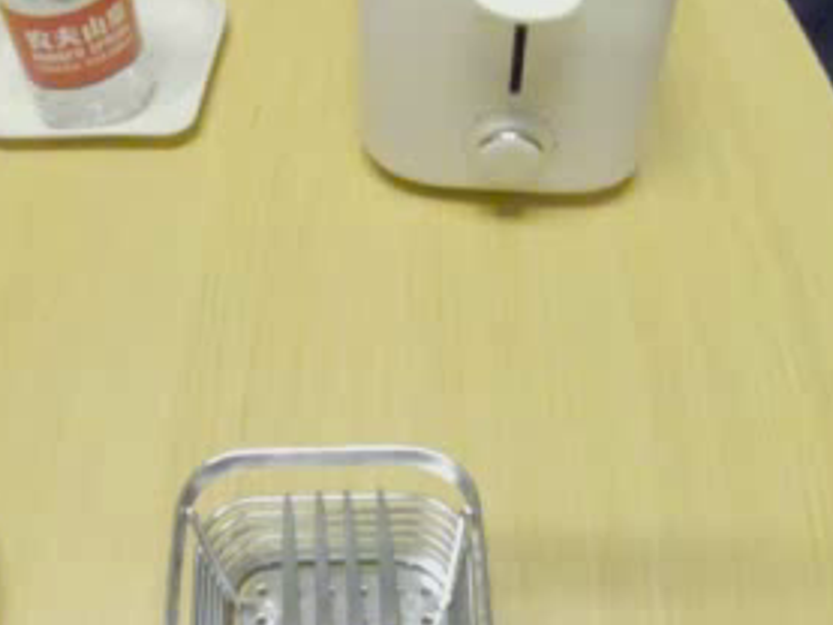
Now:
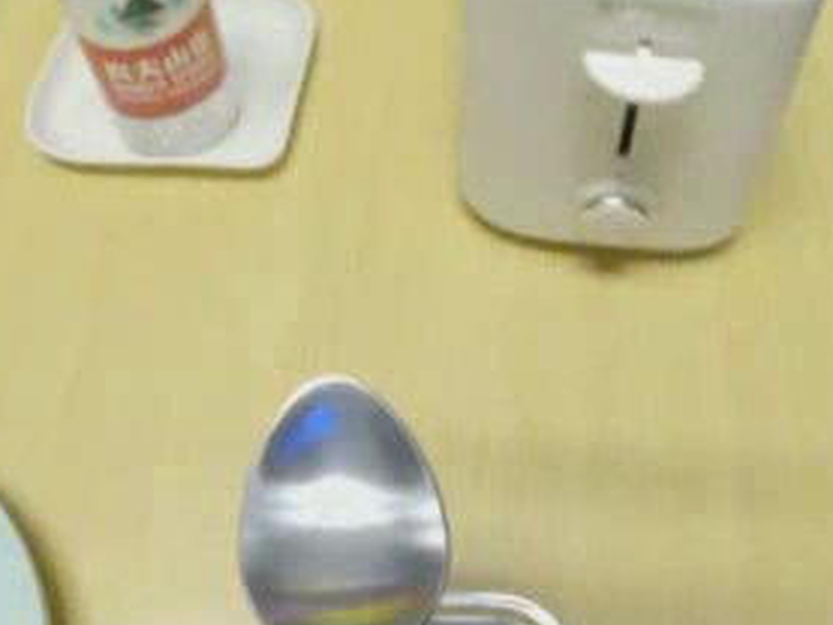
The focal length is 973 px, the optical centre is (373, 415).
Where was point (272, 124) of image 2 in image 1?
[184, 98]
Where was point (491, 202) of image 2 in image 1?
[392, 152]
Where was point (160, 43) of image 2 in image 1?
[80, 11]
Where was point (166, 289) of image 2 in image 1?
[80, 250]
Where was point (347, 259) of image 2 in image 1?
[255, 217]
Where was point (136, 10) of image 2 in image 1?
out of view
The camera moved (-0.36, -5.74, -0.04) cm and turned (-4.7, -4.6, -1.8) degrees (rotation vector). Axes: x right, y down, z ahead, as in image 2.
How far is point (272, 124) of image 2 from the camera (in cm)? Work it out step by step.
Match in image 1: (184, 98)
Lens distortion: too large to triangulate
Depth ≈ 43.4 cm
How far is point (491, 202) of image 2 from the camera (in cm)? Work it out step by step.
Match in image 1: (392, 152)
Lens distortion: too large to triangulate
Depth ≈ 38.0 cm
